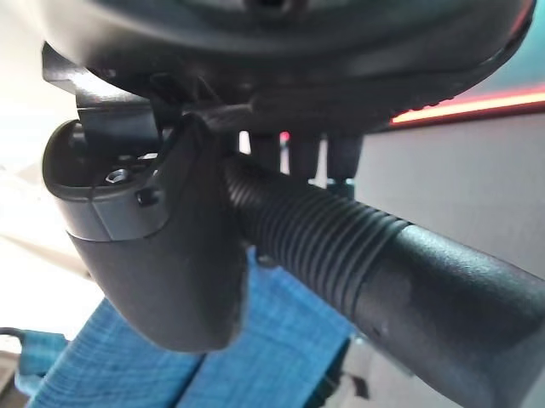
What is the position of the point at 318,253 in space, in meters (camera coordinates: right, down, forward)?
(0.012, 0.011, 0.066)

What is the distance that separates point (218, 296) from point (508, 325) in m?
0.072

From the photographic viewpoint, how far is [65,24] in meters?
0.041

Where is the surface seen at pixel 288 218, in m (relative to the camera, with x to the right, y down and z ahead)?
(0.005, 0.002, 0.074)

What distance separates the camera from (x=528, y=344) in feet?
0.134

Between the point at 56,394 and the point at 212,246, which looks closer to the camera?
the point at 212,246

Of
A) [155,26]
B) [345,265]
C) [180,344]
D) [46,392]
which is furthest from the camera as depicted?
[46,392]

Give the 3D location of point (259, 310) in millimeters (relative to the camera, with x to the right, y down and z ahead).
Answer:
(-10, 79, 204)

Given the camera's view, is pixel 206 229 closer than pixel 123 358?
Yes

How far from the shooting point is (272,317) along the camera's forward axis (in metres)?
0.213

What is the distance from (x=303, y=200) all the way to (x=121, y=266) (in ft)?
0.167

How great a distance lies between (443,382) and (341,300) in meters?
0.024

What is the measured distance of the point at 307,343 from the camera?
255 mm

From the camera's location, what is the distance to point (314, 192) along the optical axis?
77 mm

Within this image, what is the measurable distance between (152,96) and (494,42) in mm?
67

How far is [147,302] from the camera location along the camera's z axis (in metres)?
0.074

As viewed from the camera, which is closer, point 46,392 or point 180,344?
point 180,344

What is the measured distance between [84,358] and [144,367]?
0.033m

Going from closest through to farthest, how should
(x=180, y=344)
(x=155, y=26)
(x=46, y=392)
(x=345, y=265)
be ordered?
(x=155, y=26), (x=345, y=265), (x=180, y=344), (x=46, y=392)

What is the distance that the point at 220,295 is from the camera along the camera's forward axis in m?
0.085

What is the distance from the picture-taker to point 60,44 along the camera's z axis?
46 millimetres

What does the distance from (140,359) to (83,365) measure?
2.6 centimetres

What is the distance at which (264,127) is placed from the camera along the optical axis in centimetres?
8.3
